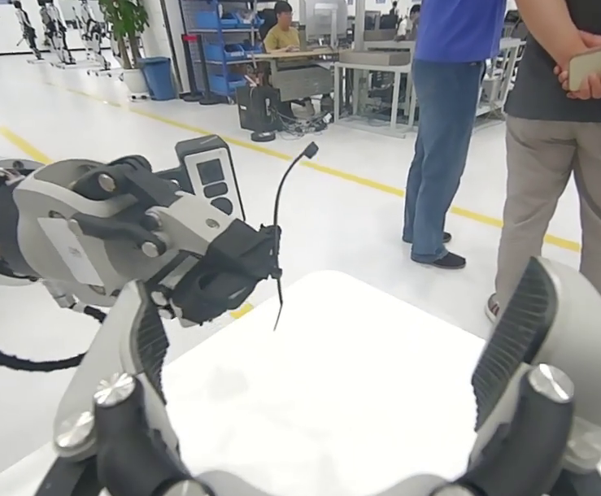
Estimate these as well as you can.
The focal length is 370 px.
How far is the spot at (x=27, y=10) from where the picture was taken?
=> 5.83 metres or so.
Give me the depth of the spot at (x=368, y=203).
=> Maybe 2.43 metres.
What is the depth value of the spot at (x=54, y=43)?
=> Roughly 5.93 metres.
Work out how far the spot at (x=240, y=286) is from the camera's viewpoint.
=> The depth is 0.16 metres.
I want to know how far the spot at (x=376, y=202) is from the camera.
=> The spot at (x=376, y=202) sits about 2.44 metres away.
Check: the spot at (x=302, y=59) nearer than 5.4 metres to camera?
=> yes
